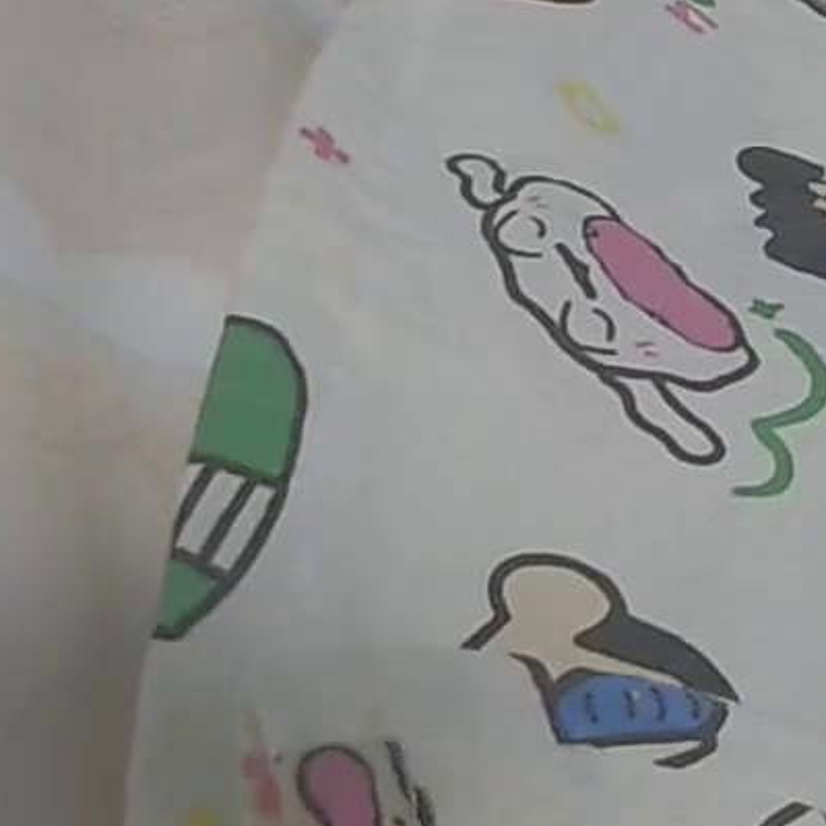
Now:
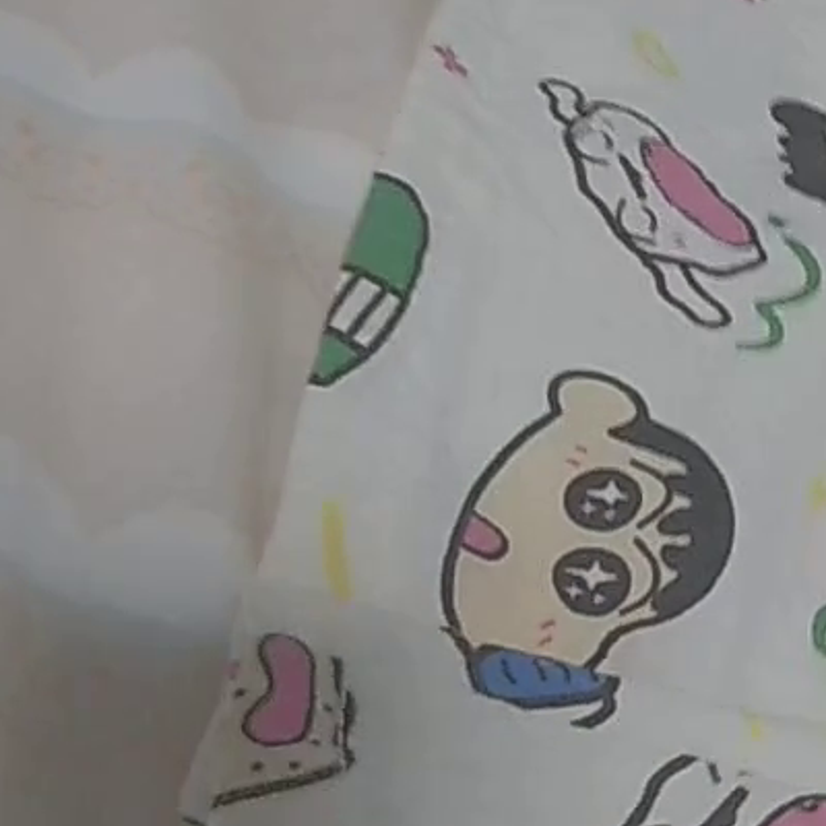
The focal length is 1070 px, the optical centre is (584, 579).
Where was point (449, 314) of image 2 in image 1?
[342, 500]
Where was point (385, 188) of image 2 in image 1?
[241, 336]
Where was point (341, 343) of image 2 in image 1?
[194, 572]
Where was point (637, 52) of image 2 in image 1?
[566, 107]
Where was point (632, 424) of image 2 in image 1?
[606, 626]
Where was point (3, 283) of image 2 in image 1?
out of view
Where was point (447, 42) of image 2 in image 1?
[319, 121]
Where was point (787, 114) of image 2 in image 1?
[758, 166]
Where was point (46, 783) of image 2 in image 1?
out of view
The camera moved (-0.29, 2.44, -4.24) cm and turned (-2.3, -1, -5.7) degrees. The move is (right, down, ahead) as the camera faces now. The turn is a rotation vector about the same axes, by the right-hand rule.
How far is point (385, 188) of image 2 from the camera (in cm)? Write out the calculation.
Match in image 1: (241, 336)
Lens distortion: too large to triangulate
Depth by eye ≈ 16.0 cm
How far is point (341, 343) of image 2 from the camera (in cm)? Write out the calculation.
Match in image 1: (194, 572)
Lens distortion: too large to triangulate
Depth by eye ≈ 14.9 cm
